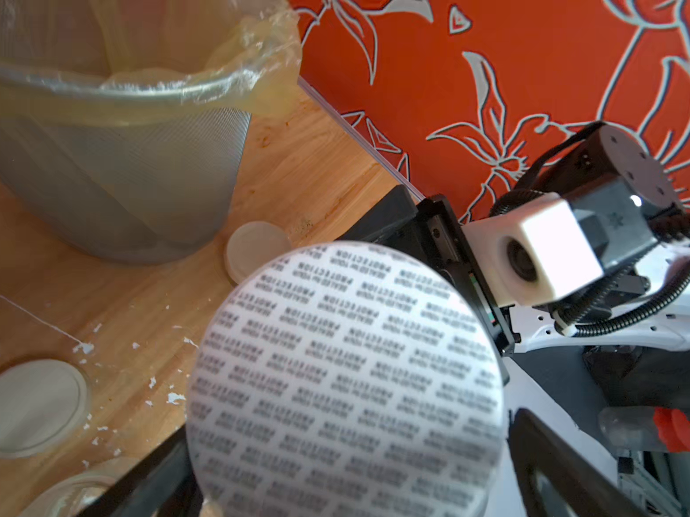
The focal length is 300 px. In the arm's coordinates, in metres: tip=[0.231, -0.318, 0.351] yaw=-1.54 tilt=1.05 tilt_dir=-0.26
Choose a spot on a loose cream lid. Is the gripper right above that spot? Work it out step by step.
Loose cream lid: pixel (28, 407)
Spot straight below the gripper: (360, 424)
Gap right in the picture: about -0.196 m
Gap up in the picture: about 0.021 m
Picture right, in the arm's axes = (cos(yaw), sin(yaw)) = (cos(-1.54), sin(-1.54)) = (0.031, -1.000)
Picture up, in the arm's axes = (-sin(yaw), cos(yaw)) = (1.000, 0.031)
Move = gap right * picture right + gap up * picture up = -0.196 * (0.031, -1.000) + 0.021 * (1.000, 0.031) = (0.015, 0.197) m
Target = tip + move = (0.231, -0.318) + (0.015, 0.197) = (0.246, -0.121) m
Length of the move = sqrt(0.015^2 + 0.197^2) = 0.198 m
Lined up (within 0.02 m)? 0.198 >= 0.02, so no
